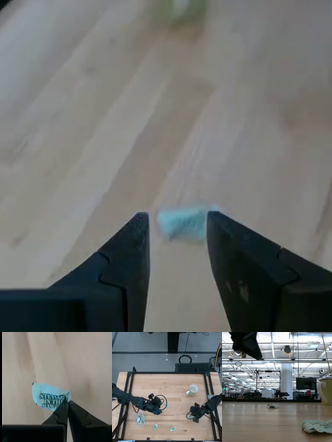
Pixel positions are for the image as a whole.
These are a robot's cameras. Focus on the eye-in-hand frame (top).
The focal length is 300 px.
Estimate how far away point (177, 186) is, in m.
0.288
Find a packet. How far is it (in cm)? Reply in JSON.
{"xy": [180, 222], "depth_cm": 26.6}
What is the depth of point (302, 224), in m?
0.259
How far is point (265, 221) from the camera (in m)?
0.263
